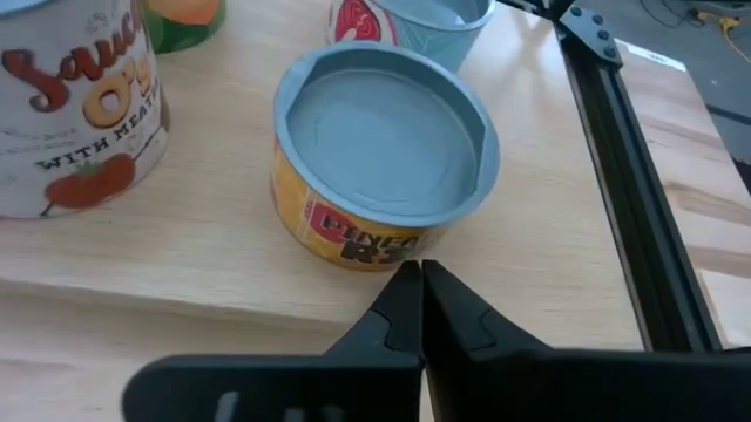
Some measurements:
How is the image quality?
Well lit but slightly blurry.

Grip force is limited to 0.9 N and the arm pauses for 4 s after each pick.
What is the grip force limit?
0.9 N

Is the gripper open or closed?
The gripper looks closed, with its finger tips together.

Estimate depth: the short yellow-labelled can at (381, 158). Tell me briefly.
Somewhere near 10.8 cm.

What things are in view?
Several food cans with printed labels, a light wooden surface, a black metal rail, some cables and a black gripper are in view.

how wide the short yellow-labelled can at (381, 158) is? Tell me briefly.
Somewhere near 7.0 cm.

